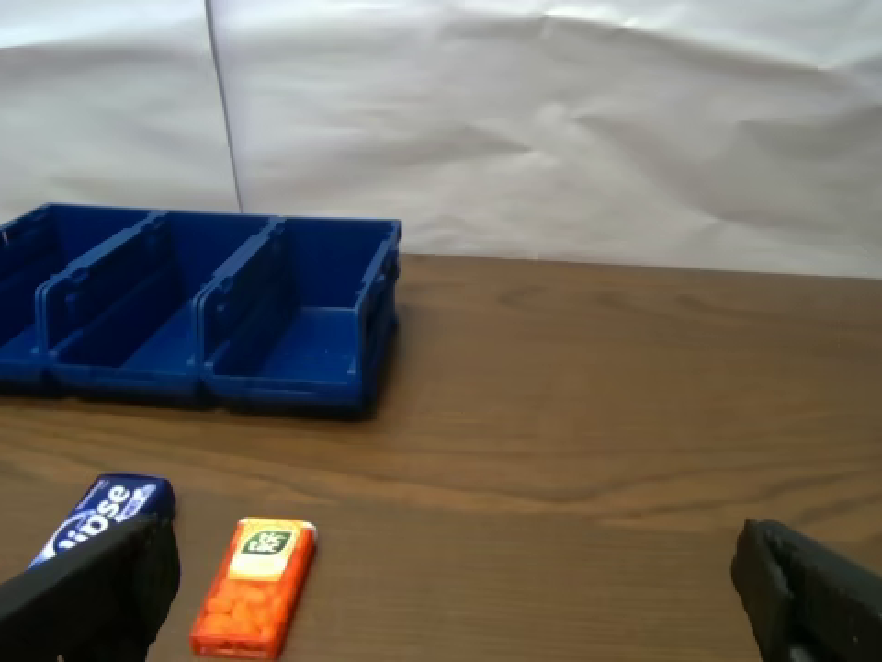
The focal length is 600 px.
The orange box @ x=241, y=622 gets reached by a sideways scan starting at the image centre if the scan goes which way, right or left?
left
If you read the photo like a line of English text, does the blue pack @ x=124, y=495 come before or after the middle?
before
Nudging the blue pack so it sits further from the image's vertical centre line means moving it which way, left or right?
left
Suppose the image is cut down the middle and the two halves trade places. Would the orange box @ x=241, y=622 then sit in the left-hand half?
no
